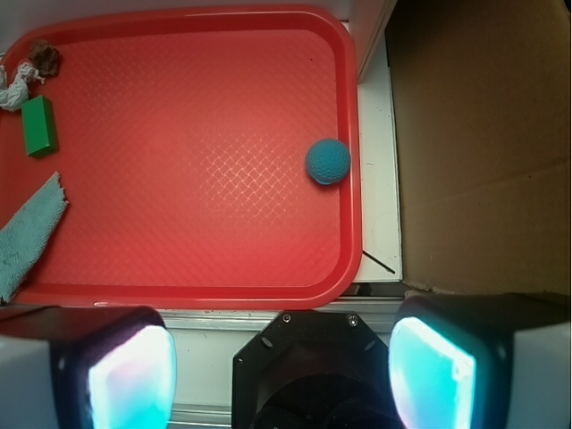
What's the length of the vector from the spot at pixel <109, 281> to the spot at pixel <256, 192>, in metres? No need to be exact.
0.19
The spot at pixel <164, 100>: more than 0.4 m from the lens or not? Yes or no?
no
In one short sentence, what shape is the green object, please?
The green object is a rectangular block.
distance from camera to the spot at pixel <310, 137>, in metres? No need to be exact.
0.32
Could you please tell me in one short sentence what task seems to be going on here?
A robot gripper seems to be positioned to pick up or sort small items on a tray.
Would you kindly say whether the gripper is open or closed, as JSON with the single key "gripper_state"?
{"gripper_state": "open"}
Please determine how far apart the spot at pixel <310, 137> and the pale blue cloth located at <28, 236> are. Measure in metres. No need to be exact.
0.33
